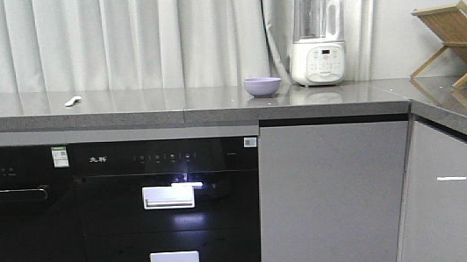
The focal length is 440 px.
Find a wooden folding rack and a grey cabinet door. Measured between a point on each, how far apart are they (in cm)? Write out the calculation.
Wooden folding rack: pixel (466, 38), depth: about 159.7 cm
Grey cabinet door: pixel (330, 214), depth: about 146.4 cm
Offset across the image: about 80.9 cm
Depth offset = 159.7 - 146.4 = 13.3 cm
Total distance = sqrt(offset across the image^2 + depth offset^2) = sqrt(80.9^2 + 13.3^2) = 82.0 cm
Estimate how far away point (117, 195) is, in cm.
142.4
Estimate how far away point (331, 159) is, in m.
1.396
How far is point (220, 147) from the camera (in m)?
1.377
